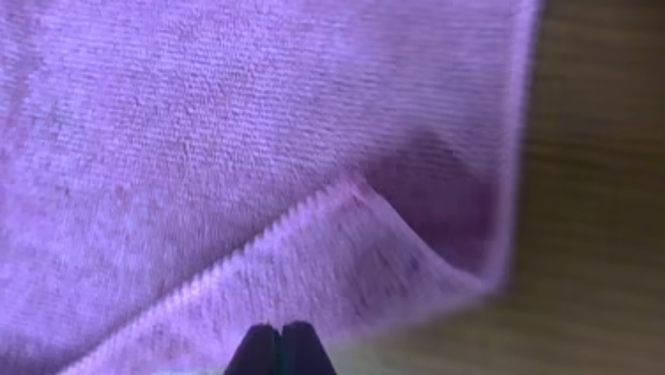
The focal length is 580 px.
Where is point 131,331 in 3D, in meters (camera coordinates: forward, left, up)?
(0.154, 0.055, -0.039)

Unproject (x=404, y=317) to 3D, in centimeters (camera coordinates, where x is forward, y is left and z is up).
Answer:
(15.5, -1.8, -3.4)

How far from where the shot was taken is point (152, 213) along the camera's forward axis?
15.7 cm

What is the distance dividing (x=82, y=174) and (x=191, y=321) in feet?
0.173

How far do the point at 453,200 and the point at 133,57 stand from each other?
0.099 m

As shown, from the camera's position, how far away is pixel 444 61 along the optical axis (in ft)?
0.508

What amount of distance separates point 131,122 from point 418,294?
9.2 cm

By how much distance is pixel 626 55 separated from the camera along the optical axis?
156 millimetres

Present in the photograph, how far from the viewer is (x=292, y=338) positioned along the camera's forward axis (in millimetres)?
87

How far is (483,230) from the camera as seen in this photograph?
154 mm

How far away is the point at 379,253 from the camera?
0.498 ft

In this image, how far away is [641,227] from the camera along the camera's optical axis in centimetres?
15.3

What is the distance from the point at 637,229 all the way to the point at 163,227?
0.124 m

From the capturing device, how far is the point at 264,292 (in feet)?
0.502

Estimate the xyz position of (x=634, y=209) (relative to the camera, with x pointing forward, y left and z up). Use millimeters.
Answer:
(153, -76, -5)

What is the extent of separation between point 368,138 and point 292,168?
22 mm

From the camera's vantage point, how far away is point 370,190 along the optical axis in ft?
0.501
